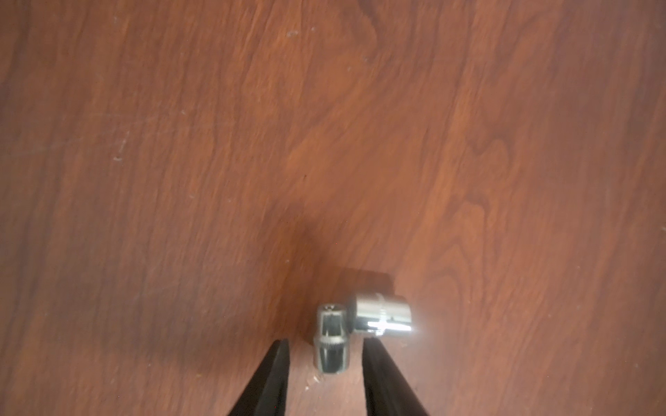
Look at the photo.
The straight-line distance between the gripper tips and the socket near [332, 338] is 0.4 cm.
